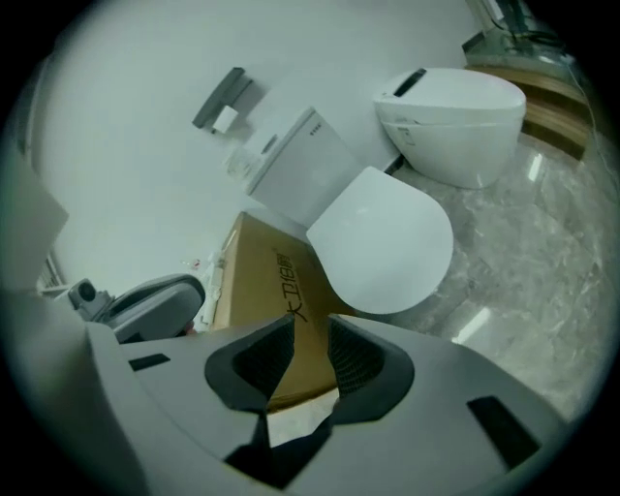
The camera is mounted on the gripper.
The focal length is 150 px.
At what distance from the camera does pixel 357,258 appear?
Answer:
0.395 metres
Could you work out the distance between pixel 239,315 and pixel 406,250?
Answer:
0.447 metres
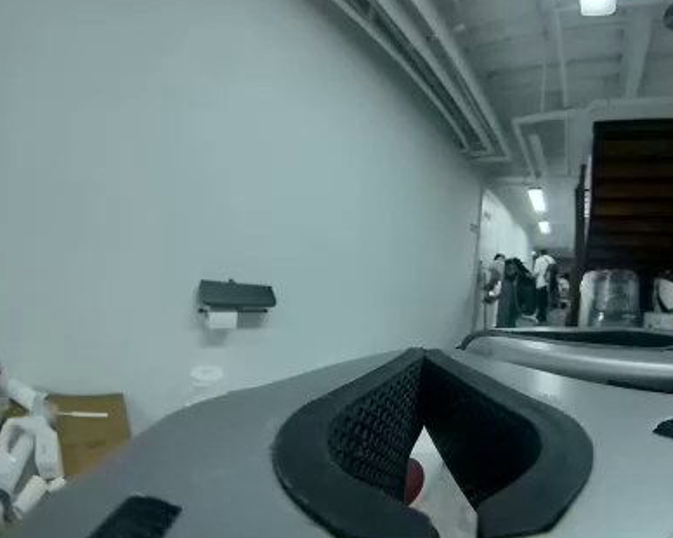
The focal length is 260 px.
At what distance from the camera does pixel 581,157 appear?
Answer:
1.804 metres
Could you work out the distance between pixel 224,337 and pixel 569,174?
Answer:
3.673 metres
